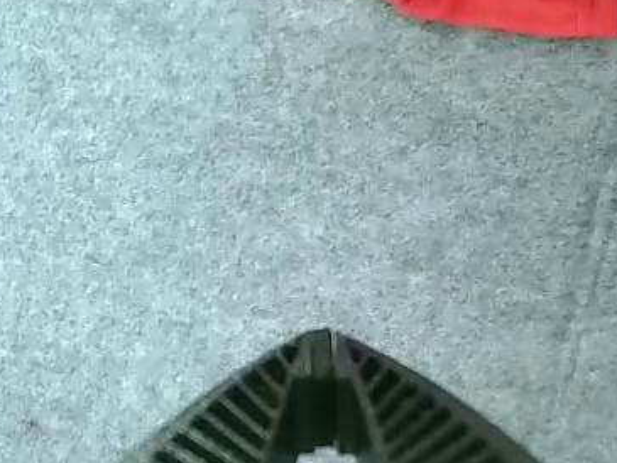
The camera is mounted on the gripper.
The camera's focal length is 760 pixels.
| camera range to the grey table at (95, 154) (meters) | 0.375 |
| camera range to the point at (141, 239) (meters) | 0.357 |
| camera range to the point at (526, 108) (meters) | 0.294 |
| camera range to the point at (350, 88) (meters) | 0.326 |
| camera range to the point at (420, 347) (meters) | 0.298 |
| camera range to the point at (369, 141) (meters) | 0.319 |
